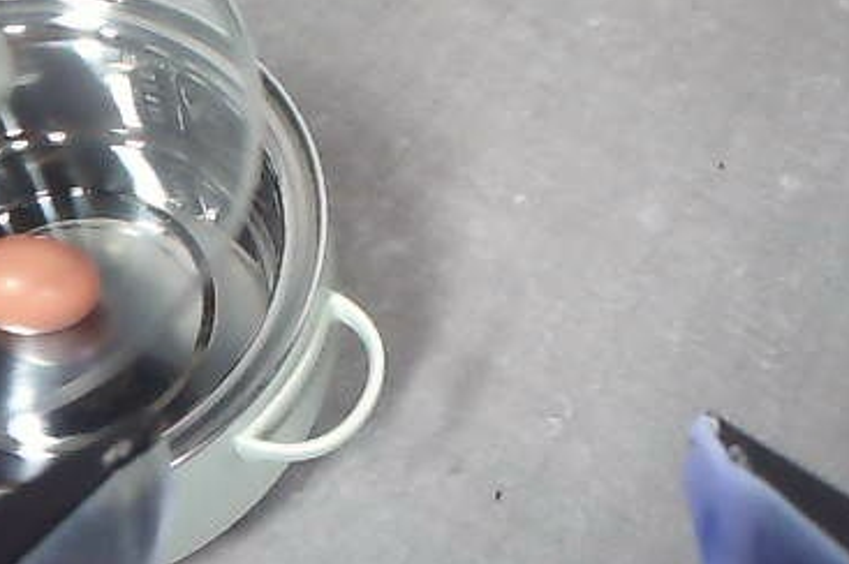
> How far in the gripper's pointing direction does the egg seen at [26, 285] lie beyond the fingertips?
28.6 cm
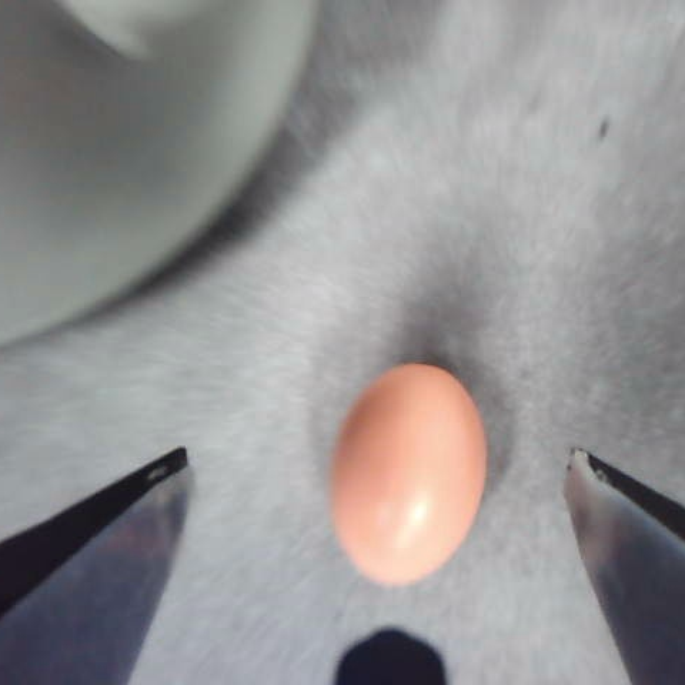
> How far in the gripper's pointing direction does the egg lie beyond the fingertips?
2.3 cm
